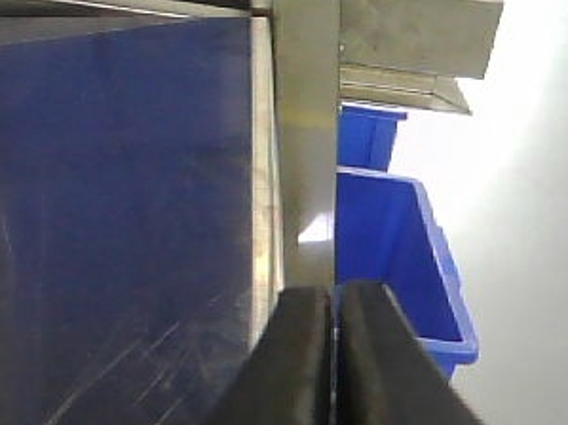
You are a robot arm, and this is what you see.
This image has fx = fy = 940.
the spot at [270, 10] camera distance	0.656 meters
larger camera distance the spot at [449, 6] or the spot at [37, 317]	The spot at [449, 6]
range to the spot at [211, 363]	0.351 meters
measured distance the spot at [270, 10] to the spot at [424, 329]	0.613 meters
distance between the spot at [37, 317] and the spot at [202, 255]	0.072 meters
